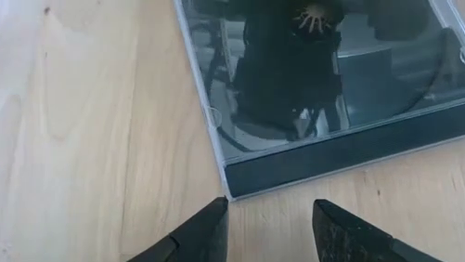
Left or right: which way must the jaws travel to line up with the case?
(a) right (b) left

a

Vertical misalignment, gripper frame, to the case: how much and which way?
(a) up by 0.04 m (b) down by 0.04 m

a

